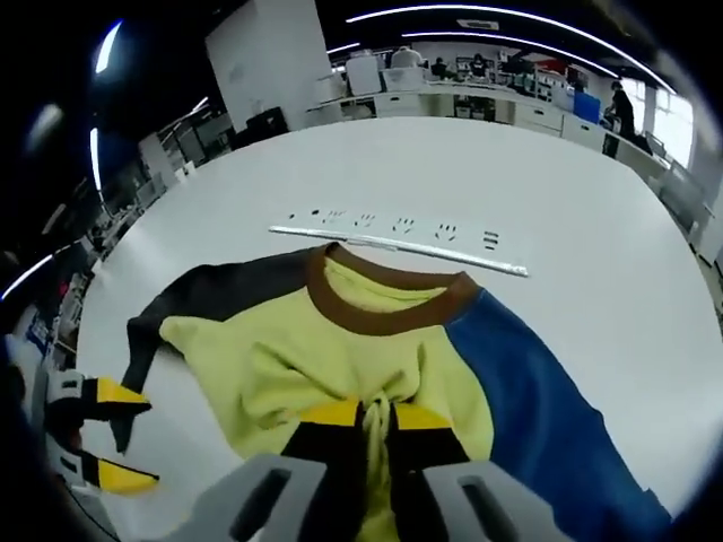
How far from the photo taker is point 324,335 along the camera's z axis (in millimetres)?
163

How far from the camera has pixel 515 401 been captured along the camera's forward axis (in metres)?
0.111

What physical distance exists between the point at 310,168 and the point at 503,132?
0.463 m

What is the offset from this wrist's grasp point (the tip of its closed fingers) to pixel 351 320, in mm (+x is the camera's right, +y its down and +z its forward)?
(-26, -35, 41)

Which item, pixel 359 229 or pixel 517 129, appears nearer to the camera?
pixel 359 229

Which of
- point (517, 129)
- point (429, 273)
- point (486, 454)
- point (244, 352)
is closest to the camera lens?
point (486, 454)

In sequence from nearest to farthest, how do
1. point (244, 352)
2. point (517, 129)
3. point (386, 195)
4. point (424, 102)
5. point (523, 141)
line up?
1. point (244, 352)
2. point (386, 195)
3. point (523, 141)
4. point (517, 129)
5. point (424, 102)

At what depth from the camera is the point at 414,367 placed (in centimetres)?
13.1

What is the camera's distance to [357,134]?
507mm

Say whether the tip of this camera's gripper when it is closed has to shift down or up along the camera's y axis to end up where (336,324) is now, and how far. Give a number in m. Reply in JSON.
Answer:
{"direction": "up", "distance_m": 0.031}

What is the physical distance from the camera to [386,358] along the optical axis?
0.141m

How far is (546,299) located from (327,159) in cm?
43.9

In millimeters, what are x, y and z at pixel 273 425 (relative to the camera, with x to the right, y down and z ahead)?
(-56, 77, 112)

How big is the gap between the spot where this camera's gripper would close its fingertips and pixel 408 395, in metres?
0.013

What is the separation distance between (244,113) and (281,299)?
9.699 ft

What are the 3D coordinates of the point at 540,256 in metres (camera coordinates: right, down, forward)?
(0.155, -0.032, 0.177)

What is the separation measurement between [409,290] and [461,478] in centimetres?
14.0

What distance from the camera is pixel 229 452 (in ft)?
0.383

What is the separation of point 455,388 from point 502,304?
73 millimetres

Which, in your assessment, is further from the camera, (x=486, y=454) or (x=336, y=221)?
(x=336, y=221)

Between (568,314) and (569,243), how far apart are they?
94 mm

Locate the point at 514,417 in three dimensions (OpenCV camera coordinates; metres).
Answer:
(0.082, 0.073, 0.105)

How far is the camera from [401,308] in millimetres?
168

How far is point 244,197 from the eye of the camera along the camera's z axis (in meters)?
0.392

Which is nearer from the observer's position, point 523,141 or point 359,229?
point 359,229

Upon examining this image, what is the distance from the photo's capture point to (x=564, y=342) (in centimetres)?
12.8

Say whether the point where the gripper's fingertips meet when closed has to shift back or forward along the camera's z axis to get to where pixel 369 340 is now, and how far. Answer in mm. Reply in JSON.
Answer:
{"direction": "forward", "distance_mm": 28}
